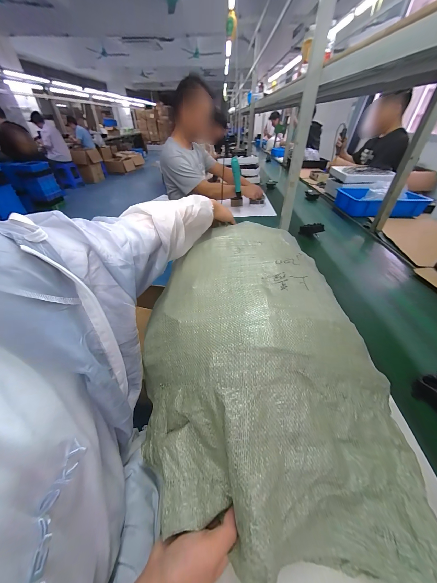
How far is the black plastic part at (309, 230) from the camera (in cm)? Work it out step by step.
Edge pixels: (298, 232), (324, 227)
Real span ≈ 13.0 cm
Span in the image = √((324 − 298)² + (232 − 227)²) = 26 px
Focal length ≈ 200 px
Depth = focal length × real span ÷ span in the image = 200 × 13.0 ÷ 26 = 100.0 cm
